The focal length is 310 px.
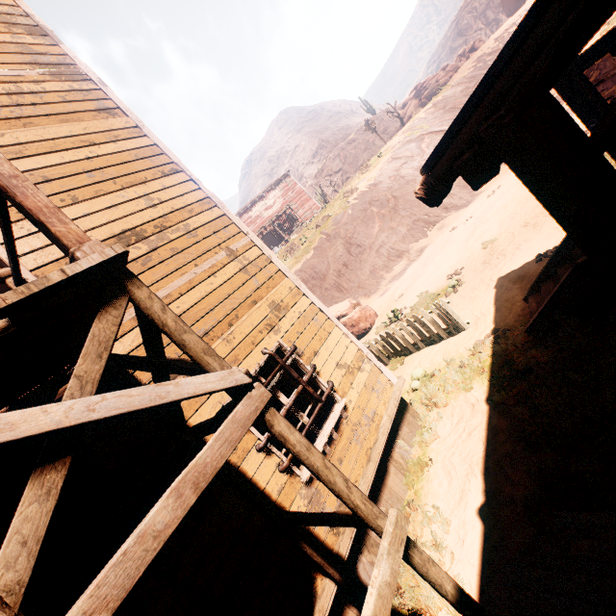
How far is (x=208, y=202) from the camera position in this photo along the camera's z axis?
5.59m

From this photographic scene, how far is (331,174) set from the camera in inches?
2078

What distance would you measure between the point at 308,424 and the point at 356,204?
804 inches

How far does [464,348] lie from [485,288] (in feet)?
7.90

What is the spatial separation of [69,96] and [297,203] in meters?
34.8

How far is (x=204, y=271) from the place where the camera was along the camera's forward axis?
4.85 meters

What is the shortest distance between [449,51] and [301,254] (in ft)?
232

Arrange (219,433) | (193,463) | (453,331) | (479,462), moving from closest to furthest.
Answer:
(193,463) → (219,433) → (479,462) → (453,331)

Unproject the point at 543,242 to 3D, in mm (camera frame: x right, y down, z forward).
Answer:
(6098, -1708, 7980)

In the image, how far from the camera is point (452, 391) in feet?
20.5

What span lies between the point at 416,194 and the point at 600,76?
1665 centimetres

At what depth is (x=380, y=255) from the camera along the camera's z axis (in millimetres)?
19875

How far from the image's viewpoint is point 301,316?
5.56 metres

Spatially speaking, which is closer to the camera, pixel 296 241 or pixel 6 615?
pixel 6 615

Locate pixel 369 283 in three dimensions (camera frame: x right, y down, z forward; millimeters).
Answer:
(3804, -1528, 19172)

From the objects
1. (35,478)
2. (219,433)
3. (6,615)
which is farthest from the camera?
(219,433)

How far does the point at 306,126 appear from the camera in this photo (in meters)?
68.8

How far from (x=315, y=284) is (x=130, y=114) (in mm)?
15254

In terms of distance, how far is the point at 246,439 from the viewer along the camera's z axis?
402cm

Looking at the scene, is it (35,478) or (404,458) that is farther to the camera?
(404,458)

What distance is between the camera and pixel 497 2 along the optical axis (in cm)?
5225

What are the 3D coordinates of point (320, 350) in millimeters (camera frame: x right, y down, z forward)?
(212, 754, 5422)

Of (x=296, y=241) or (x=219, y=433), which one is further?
(x=296, y=241)
